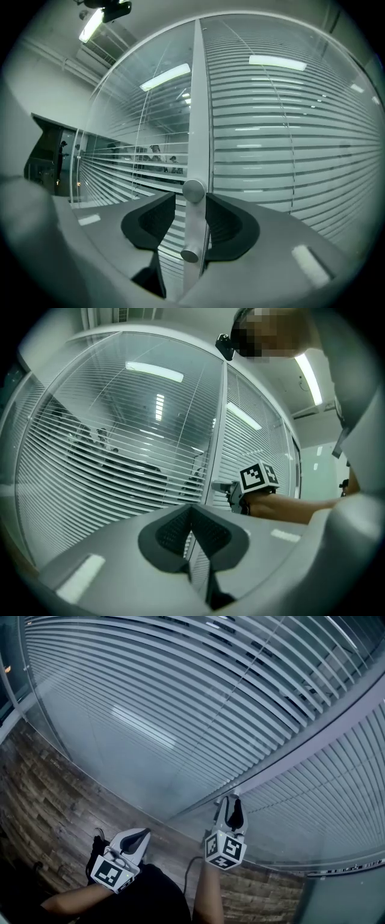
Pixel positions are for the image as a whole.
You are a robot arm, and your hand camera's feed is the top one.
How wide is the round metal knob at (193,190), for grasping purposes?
It's about 2.9 centimeters across.
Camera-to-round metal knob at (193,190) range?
Approximately 11.2 centimeters.
